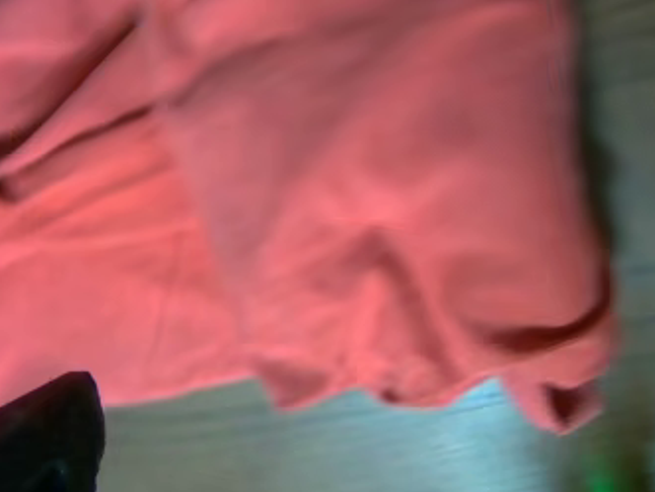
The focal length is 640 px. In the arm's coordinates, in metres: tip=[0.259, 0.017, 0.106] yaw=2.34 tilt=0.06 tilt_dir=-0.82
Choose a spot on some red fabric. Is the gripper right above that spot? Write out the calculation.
Red fabric: at (186, 153)
Going straight down, the gripper lands at: (433, 214)
Gap right in the picture ≈ -0.068 m
Gap up in the picture ≈ 0.009 m
Picture right, in the arm's axes = (cos(yaw), sin(yaw)) = (cos(2.34), sin(2.34)) = (-0.696, 0.718)
Picture up, in the arm's axes = (-sin(yaw), cos(yaw)) = (-0.718, -0.696)
Move = gap right × picture right + gap up × picture up = -0.068 × (-0.696, 0.718) + 0.009 × (-0.718, -0.696) = (0.041, -0.055) m
New position = tip + move = (0.259, 0.017) + (0.041, -0.055) = (0.300, -0.038) m
Distance to move = √(0.041² + (-0.055)²) = 0.069 m
Lined up (within 0.02 m)? 0.069 ≥ 0.02, so no
